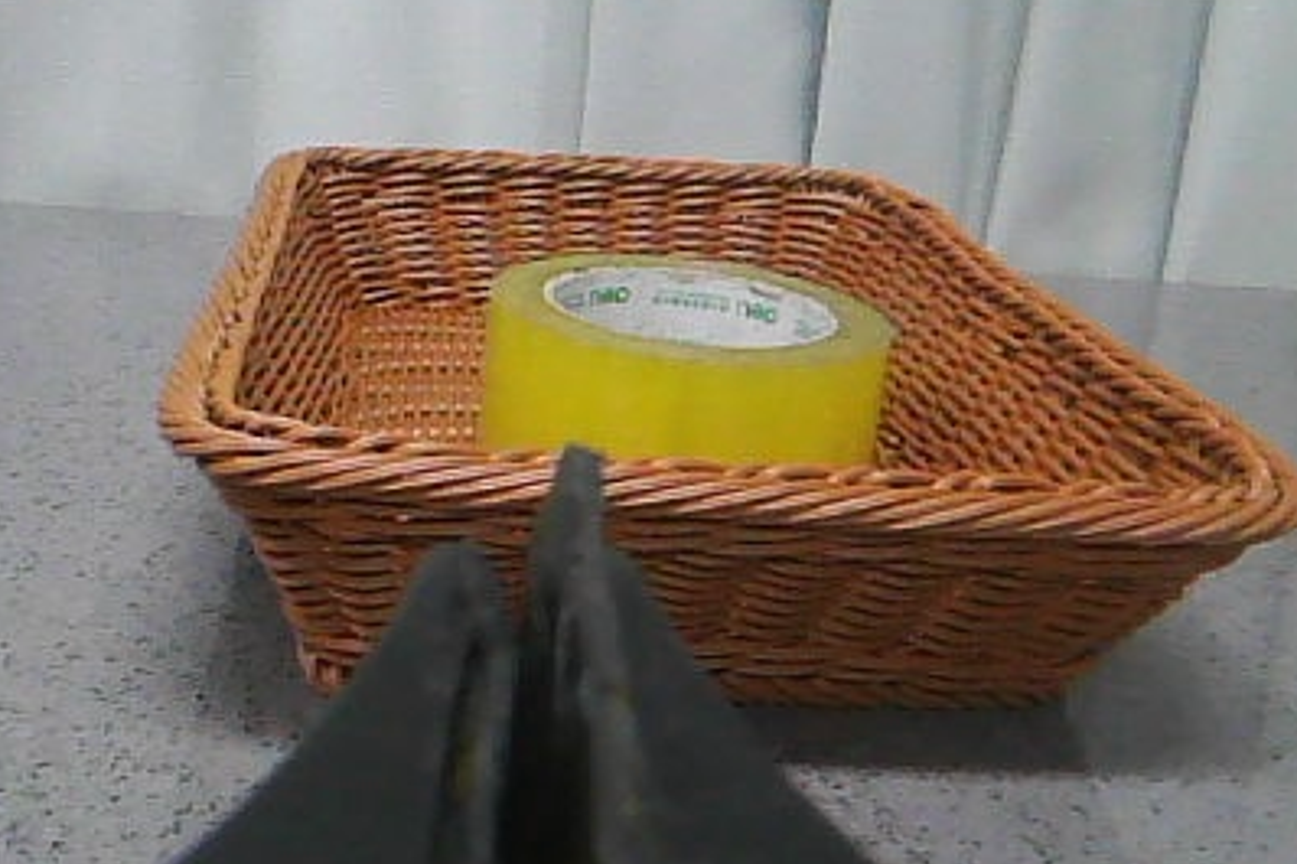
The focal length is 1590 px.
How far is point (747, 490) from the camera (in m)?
0.307
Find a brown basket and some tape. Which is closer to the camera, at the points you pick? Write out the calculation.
Brown basket: pixel (1054, 487), depth: about 31.9 cm
Tape: pixel (620, 353), depth: about 39.2 cm
Compare the depths: 31.9 < 39.2
Closer to the camera: brown basket
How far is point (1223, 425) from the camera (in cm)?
36.8
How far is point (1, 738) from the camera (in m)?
0.320
